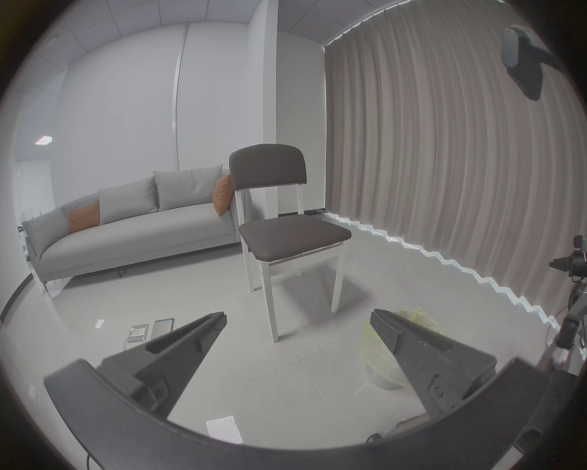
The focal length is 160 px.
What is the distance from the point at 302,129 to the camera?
195.0 centimetres

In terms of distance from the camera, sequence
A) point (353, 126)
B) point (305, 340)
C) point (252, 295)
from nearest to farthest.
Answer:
point (305, 340) < point (252, 295) < point (353, 126)

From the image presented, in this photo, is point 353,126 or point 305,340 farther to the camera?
point 353,126

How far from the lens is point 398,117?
47.31 inches

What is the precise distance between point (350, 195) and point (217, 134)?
182.7 cm

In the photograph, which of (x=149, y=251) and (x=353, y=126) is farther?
(x=353, y=126)

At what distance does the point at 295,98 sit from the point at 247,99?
885 millimetres

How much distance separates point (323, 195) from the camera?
2465mm

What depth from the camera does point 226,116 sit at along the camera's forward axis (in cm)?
146.2

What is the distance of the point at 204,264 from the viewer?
1192 millimetres

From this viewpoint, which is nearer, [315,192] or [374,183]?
[374,183]

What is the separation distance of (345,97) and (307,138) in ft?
2.566

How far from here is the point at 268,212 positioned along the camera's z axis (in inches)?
54.78

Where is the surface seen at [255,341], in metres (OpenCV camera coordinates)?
(-0.166, 0.463, 0.607)

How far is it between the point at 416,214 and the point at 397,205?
0.224 meters

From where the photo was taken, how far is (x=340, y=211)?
2.246 metres

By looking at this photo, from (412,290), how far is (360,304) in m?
0.406

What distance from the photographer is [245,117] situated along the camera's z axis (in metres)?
1.366

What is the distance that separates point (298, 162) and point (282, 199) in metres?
1.386

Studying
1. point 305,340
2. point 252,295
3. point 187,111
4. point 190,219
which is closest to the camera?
point 305,340

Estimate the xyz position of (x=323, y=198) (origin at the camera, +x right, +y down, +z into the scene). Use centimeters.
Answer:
(48.5, -60.3, 249.1)

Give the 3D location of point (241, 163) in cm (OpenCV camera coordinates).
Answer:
(-23.1, -32.6, 65.0)

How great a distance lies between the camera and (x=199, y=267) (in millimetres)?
1137
